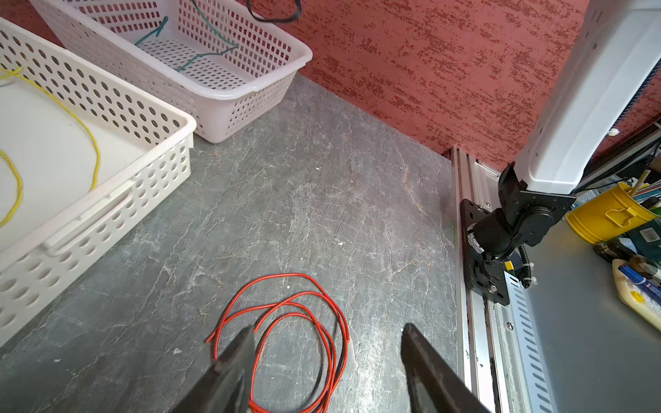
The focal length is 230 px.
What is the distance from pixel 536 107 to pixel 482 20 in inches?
8.83

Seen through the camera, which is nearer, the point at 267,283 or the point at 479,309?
the point at 267,283

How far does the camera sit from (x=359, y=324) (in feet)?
0.894

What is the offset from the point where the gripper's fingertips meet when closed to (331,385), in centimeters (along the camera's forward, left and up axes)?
(12.9, -0.3, -11.3)

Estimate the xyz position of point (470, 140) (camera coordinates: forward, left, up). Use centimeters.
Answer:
(62.1, -38.2, 16.1)

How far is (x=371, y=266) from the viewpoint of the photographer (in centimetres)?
32.4

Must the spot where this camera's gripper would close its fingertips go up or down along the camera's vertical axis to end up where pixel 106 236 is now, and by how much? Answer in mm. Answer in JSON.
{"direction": "up", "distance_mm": 22}

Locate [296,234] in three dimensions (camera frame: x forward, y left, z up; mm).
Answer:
(315, 43, -37)

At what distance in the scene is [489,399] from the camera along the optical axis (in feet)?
0.888

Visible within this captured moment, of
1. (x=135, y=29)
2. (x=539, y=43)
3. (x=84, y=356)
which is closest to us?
(x=84, y=356)

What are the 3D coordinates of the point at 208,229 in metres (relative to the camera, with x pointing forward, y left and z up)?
(0.278, 0.143, -0.028)

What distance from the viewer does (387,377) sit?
24.9 cm

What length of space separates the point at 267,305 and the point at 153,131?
240 mm

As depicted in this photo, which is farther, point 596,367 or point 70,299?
point 596,367

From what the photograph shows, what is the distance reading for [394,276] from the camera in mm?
328

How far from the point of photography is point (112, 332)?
0.197 meters

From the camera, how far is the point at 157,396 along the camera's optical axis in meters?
0.185

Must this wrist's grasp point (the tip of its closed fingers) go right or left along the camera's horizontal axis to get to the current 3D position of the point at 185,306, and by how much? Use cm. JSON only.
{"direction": "left", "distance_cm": 13.9}

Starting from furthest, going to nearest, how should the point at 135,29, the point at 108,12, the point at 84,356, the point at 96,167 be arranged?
the point at 135,29 > the point at 108,12 > the point at 96,167 > the point at 84,356

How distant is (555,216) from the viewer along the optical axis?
0.312 metres

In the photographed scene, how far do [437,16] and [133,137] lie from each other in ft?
1.969

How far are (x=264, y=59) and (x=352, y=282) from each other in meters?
0.424

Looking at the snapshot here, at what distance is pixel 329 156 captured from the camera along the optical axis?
439 mm

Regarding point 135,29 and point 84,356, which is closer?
point 84,356

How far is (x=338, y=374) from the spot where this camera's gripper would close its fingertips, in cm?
17.8

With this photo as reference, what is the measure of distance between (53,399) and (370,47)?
70.7 centimetres

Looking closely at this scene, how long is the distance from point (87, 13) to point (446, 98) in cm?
71.2
